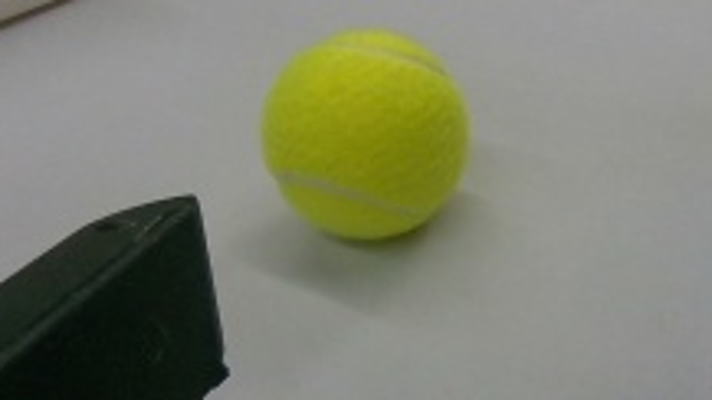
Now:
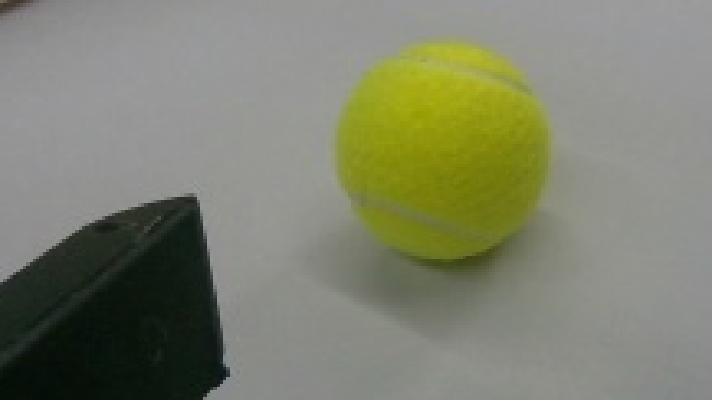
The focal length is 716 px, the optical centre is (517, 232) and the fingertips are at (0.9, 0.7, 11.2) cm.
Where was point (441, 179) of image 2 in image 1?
[359, 151]
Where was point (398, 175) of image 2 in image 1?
[318, 149]
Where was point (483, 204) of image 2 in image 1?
[401, 175]
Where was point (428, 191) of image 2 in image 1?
[346, 163]
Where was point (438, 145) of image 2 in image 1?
[353, 118]
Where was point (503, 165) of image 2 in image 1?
[418, 136]
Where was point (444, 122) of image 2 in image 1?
[359, 97]
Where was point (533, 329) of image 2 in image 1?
[456, 297]
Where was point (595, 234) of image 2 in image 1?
[518, 213]
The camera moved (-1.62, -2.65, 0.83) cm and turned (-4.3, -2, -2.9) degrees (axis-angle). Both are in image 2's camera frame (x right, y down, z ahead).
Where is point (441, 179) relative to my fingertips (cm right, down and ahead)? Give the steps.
Same point in image 1: (359, 151)
Lens distortion: small
With the camera's turn undone = (359, 151) rotated by (4.3, 2, 2.9) degrees = (389, 89)
Parallax in y = 89 - 179 = -90 px
Pixels from centre = 89 - 232 = -143 px
Depth = (focal length * move down - pixels from centre * move ahead) / parallax = (716 * (-2.65) - (-143) * 0.83) / (-90) = (-1897.4 - (-118.69)) / (-90) = -1778.71 / (-90) = 19.8 cm
Right of the camera = (x - centre x) * depth / focal length = (441 - 517) * 19.8 / 716 = -2.1 cm
Down from the camera = (y - centre y) * depth / focal length = (179 - 232) * 19.8 / 716 = -1.5 cm
Offset = (right, down, depth) - fingertips = (-2.1, -1.5, 19.8) - (0.9, 0.7, 11.2) = (-3.0, -2.2, 8.6) cm
Between the fingers? no
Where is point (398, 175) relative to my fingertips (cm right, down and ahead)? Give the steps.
Same point in image 1: (318, 149)
Lens distortion: small
With the camera's turn undone = (318, 149) rotated by (4.3, 2, 2.9) degrees = (348, 86)
Parallax in y = 86 - 175 = -89 px
Pixels from centre = 86 - 232 = -146 px
Depth = (focal length * move down - pixels from centre * move ahead) / parallax = (716 * (-2.65) - (-146) * 0.83) / (-89) = (-1897.4 - (-121.18)) / (-89) = -1776.22 / (-89) = 20.0 cm
Right of the camera = (x - centre x) * depth / focal length = (398 - 517) * 20.0 / 716 = -3.3 cm
Down from the camera = (y - centre y) * depth / focal length = (175 - 232) * 20.0 / 716 = -1.6 cm
Offset = (right, down, depth) - fingertips = (-3.3, -1.6, 20.0) - (0.9, 0.7, 11.2) = (-4.2, -2.3, 8.8) cm
Between the fingers? no
